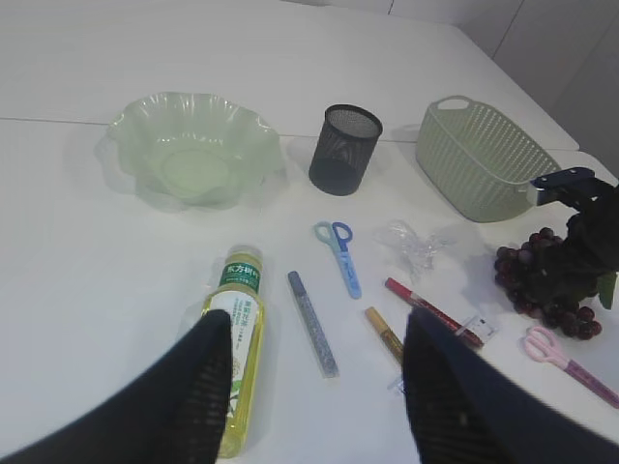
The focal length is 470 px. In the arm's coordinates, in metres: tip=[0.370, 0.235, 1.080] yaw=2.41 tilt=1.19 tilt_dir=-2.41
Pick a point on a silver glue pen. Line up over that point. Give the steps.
Silver glue pen: pixel (309, 310)
Spot straight below the gripper: below the picture
Offset right in the picture ≈ 0.082 m
Offset up in the picture ≈ 0.236 m
Picture right, in the arm's axes = (cos(yaw), sin(yaw)) = (cos(2.41), sin(2.41)) = (-0.744, 0.668)
Picture up, in the arm's axes = (-sin(yaw), cos(yaw)) = (-0.668, -0.744)
Move = offset right × picture right + offset up × picture up = 0.082 × (-0.744, 0.668) + 0.236 × (-0.668, -0.744) = (-0.219, -0.121) m
Target = tip + move = (0.370, 0.235) + (-0.219, -0.121) = (0.151, 0.114) m
Distance to move = √((-0.219)² + (-0.121)²) = 0.250 m
Lined up before moving (within 0.02 m)? 0.250 ≥ 0.02, so no
